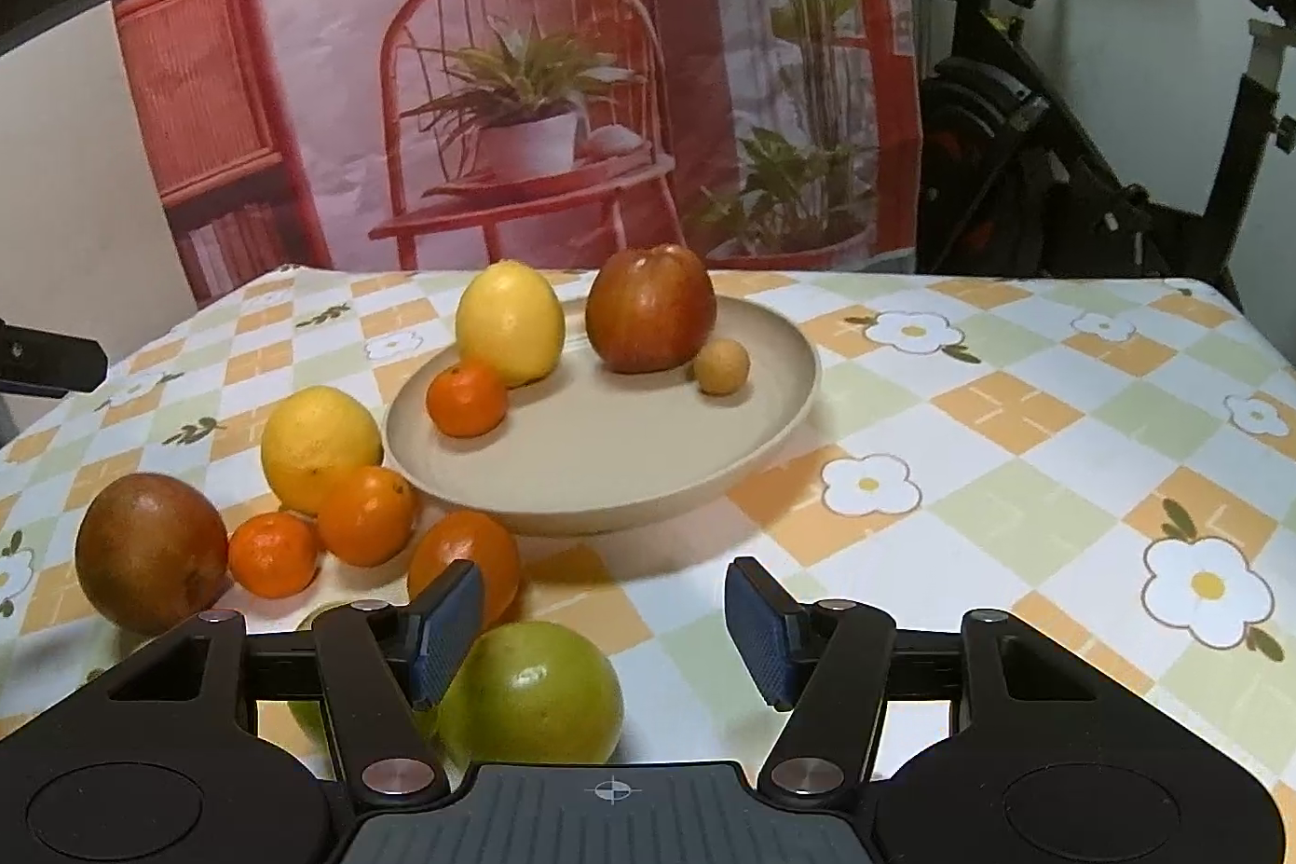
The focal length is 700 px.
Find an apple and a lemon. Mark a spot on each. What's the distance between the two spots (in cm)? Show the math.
Apple: pixel (648, 307), depth: about 32.5 cm
Lemon: pixel (509, 315), depth: about 33.5 cm
Gap across the image: about 6.7 cm
Depth gap = 33.5 - 32.5 = 1.0 cm
Distance = sqrt(gap across the image^2 + depth gap^2) = sqrt(6.7^2 + 1.0^2) = 6.8 cm
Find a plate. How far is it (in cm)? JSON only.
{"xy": [592, 449], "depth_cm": 30.3}
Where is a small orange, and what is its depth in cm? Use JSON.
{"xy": [369, 513], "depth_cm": 24.6}
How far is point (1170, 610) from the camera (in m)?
0.167
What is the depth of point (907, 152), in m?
1.133
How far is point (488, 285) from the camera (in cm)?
34.2
